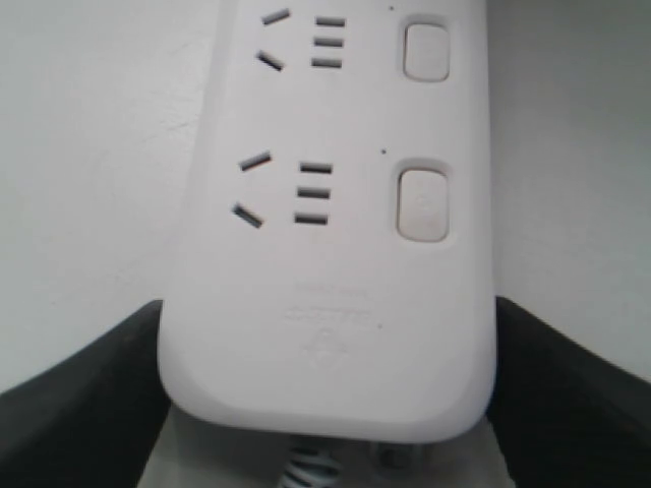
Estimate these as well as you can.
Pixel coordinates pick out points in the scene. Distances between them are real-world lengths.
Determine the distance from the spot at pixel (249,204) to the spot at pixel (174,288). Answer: 2.3 centimeters
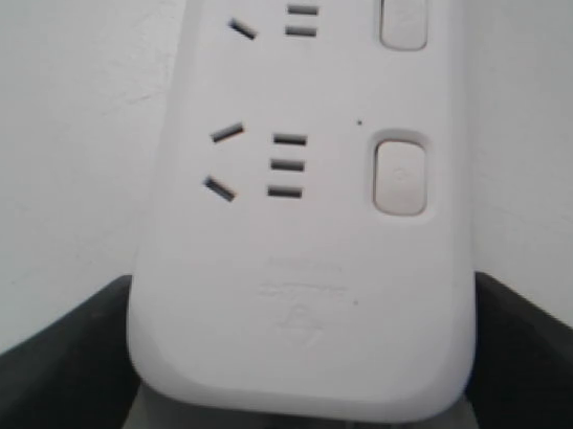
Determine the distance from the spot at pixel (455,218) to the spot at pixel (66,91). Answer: 11.7 centimeters
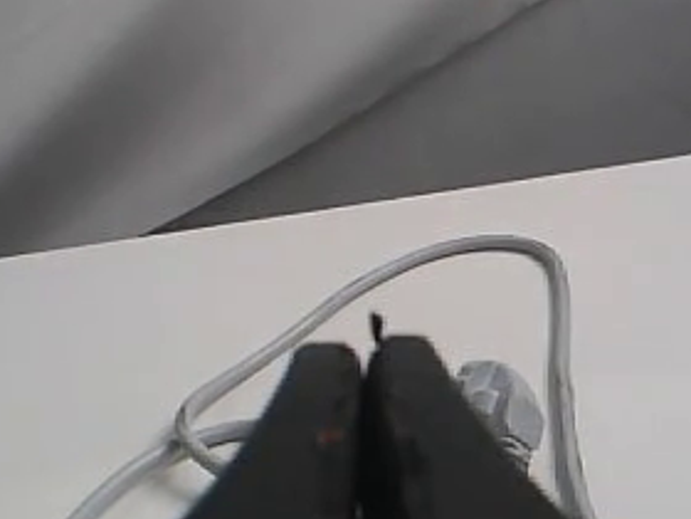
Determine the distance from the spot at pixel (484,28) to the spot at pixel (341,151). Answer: 14.7 centimeters
